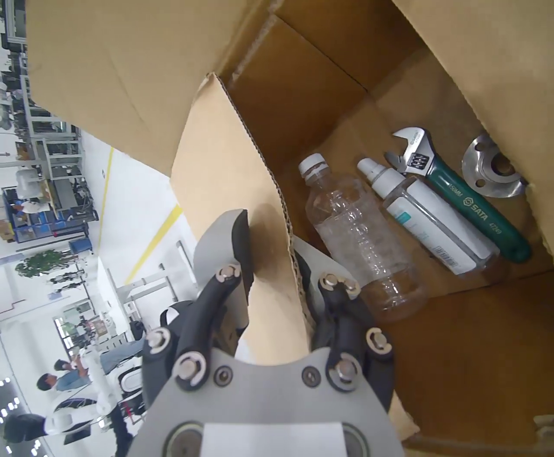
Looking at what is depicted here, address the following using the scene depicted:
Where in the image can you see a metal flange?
[493, 166]

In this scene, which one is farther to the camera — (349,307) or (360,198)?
(360,198)

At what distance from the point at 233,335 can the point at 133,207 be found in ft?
8.835

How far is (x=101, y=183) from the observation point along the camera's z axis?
2.777m

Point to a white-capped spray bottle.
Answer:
(432, 225)

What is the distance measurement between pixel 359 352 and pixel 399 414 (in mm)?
71

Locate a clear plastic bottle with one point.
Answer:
(359, 242)

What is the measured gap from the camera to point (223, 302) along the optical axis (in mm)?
79

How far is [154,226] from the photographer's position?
209.5 cm

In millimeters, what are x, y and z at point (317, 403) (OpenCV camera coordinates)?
(13, 44, 51)

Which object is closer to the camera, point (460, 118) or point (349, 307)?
point (349, 307)

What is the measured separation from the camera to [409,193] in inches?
6.87

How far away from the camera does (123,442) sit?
1403 mm

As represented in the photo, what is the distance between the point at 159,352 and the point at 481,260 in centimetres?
21.9

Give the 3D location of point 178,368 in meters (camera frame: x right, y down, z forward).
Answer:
(-0.025, 0.038, 0.055)

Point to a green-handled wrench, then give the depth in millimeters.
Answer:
(467, 202), 156 millimeters

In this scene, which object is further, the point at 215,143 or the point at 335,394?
the point at 215,143

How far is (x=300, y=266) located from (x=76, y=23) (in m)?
0.157

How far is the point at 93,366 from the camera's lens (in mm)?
1253

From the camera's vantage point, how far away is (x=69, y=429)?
1141mm

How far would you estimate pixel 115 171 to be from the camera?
90.94 inches
